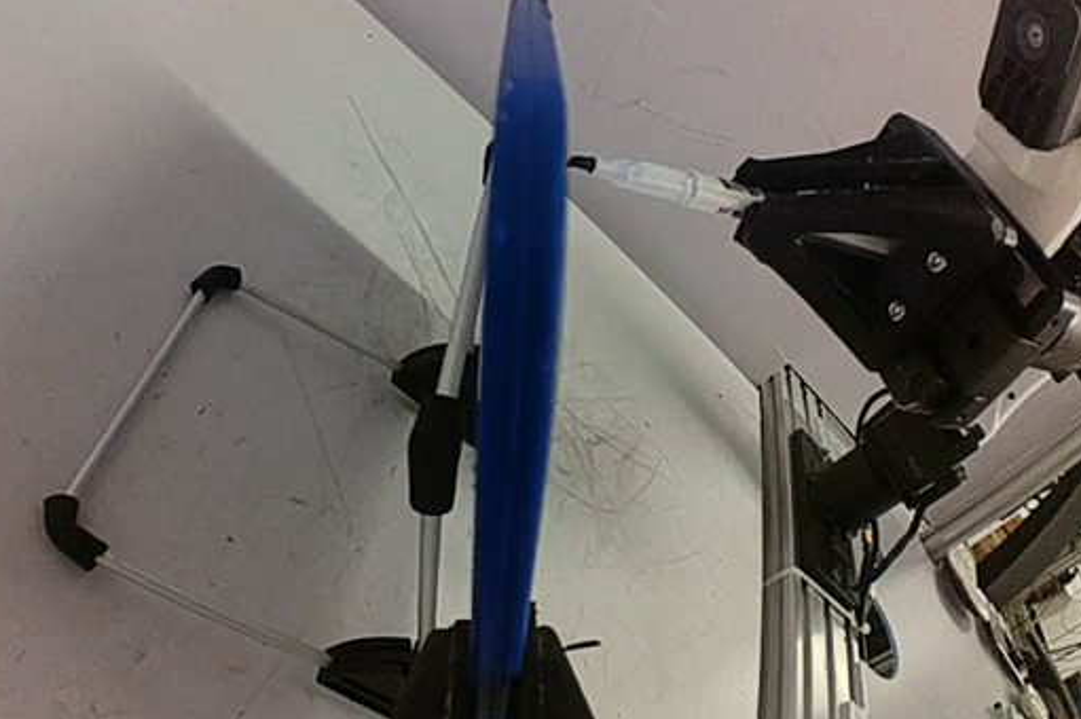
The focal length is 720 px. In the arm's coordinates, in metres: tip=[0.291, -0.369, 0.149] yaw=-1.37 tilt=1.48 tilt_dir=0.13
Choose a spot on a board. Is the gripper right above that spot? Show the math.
Board: at (521, 322)
Spot straight below the gripper: below the picture
Offset right in the picture ≈ -0.036 m
Offset up in the picture ≈ -0.004 m
Picture right, in the arm's axes = (cos(yaw), sin(yaw)) = (cos(-1.37), sin(-1.37)) = (0.199, -0.980)
Picture up, in the arm's axes = (-sin(yaw), cos(yaw)) = (0.980, 0.199)
Move = offset right × picture right + offset up × picture up = -0.036 × (0.199, -0.980) + (-0.004) × (0.980, 0.199) = (-0.011, 0.034) m
New position = tip + move = (0.291, -0.369) + (-0.011, 0.034) = (0.280, -0.335) m
Length of the move = √((-0.011)² + 0.034²) = 0.036 m
Lined up (within 0.02 m)? 0.036 ≥ 0.02, so no
